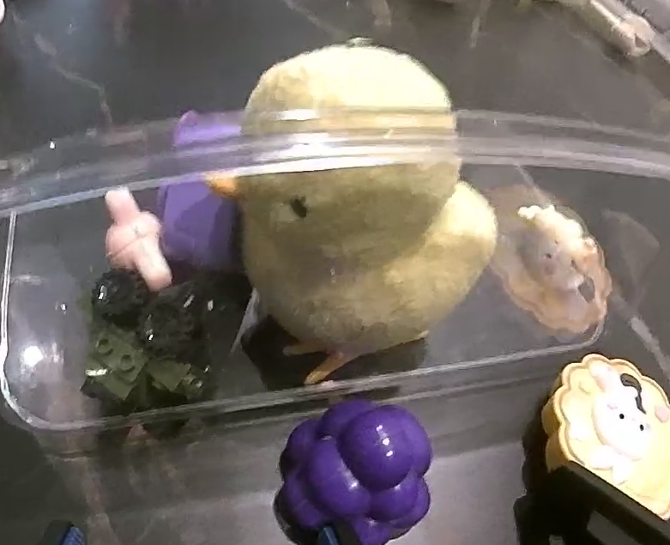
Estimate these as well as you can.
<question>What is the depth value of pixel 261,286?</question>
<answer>120 mm</answer>
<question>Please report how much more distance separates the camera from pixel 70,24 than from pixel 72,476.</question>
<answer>165 mm</answer>
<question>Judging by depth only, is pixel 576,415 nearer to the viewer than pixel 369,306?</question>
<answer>No</answer>
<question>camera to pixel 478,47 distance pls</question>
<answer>321 mm</answer>
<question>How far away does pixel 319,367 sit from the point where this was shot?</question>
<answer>150 mm</answer>
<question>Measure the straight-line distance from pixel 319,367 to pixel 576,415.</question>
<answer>78 mm</answer>
